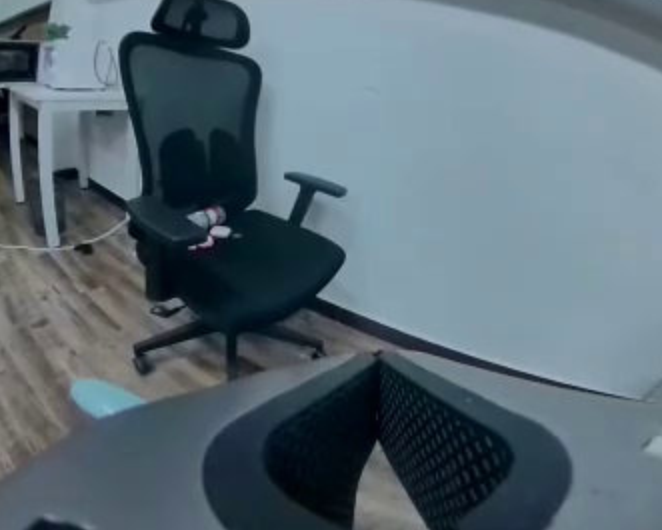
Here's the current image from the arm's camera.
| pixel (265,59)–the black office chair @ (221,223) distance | 68.6 centimetres. |
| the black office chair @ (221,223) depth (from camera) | 102.1 centimetres. |
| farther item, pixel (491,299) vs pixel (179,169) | Pixel (491,299). |
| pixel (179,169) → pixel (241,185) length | 25.7 centimetres. |
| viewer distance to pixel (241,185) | 107.2 centimetres. |
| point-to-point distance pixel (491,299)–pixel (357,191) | 65.6 centimetres. |
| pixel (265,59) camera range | 104.4 centimetres. |
